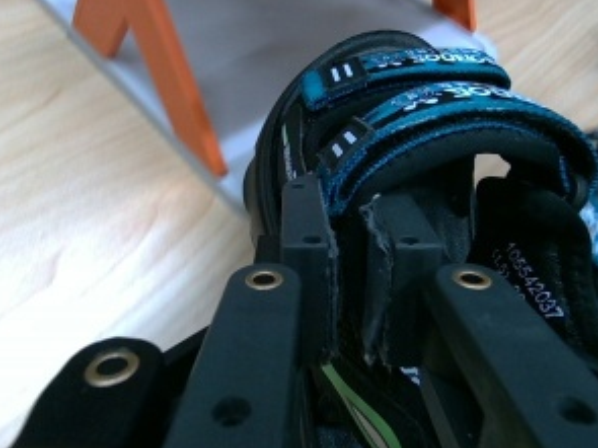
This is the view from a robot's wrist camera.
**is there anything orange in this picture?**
yes, there are orange supports near the top of the picture.

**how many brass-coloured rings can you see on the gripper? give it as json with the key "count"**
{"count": 3}

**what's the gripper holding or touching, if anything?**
its fingers look to be on a black sandal with blue straps.

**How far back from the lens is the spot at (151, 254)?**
~20.9 centimeters

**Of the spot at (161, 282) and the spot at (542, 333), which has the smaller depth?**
the spot at (542, 333)

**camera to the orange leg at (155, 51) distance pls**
~20.0 centimeters

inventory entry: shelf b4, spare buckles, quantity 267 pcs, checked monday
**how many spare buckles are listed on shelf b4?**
there are 267 pcs of spare buckles listed on shelf b4.

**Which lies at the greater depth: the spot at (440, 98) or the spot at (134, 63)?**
the spot at (134, 63)

